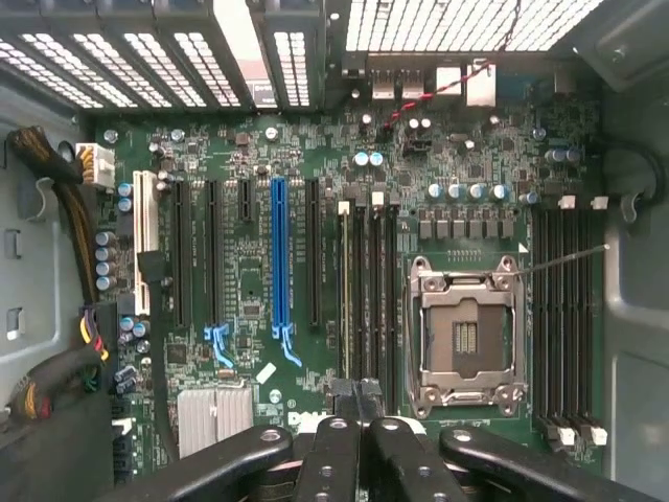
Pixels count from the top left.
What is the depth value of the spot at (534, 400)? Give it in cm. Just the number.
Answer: 26.1
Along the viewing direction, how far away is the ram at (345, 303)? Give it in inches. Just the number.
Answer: 10.1
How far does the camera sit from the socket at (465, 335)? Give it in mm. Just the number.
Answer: 259
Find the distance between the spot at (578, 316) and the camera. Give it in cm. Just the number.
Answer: 26.3
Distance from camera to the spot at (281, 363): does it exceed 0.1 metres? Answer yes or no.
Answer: yes
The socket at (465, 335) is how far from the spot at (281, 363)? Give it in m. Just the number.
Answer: 0.117
